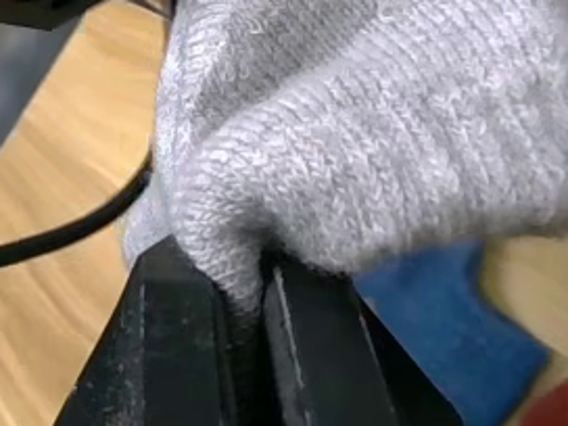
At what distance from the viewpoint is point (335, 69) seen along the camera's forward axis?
79 mm

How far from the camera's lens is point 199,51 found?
0.273 ft

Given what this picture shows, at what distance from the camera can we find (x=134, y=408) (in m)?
0.06

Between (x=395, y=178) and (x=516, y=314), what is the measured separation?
25.3 centimetres

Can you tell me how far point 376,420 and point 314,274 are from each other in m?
0.02

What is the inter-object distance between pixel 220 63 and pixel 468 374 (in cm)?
24.8

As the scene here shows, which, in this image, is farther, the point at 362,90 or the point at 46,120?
the point at 46,120

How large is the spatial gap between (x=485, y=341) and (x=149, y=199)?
0.23 m

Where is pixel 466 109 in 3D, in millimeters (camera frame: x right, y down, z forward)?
(16, -9, 74)

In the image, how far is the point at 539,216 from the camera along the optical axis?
7.3 cm

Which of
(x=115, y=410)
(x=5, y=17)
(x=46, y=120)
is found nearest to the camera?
(x=115, y=410)

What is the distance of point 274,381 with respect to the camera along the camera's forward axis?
0.07 metres

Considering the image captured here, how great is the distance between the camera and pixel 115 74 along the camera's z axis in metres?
0.54

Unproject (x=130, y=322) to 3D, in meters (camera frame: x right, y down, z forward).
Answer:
(-0.013, 0.010, 0.071)

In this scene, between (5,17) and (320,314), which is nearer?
(320,314)

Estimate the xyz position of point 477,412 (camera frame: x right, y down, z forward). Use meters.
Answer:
(0.066, 0.069, 0.302)

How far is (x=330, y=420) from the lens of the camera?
0.207ft

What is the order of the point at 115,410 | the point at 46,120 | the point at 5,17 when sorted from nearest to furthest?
the point at 115,410, the point at 5,17, the point at 46,120

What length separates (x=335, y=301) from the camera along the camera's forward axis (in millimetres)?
72

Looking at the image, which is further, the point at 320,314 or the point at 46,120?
the point at 46,120

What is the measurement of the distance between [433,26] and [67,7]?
7.8 cm

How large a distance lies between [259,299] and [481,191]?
2.2 cm

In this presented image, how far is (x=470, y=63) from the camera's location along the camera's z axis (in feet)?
0.25
